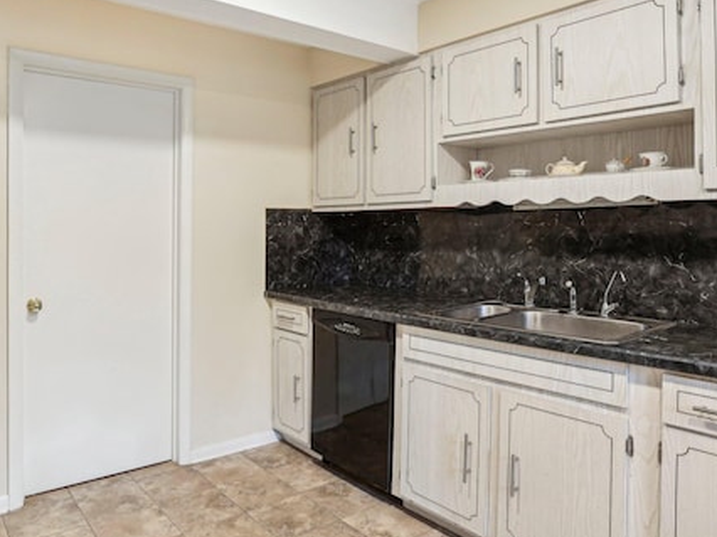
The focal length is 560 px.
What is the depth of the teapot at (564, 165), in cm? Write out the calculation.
Edges: (545, 166), (586, 166)
Actual size ≈ 17.0 cm
Apparent size = 586 - 545 = 41 px
Distance = focal length * actual size / apparent size = 560 * 17.0 / 41 = 232.2 cm
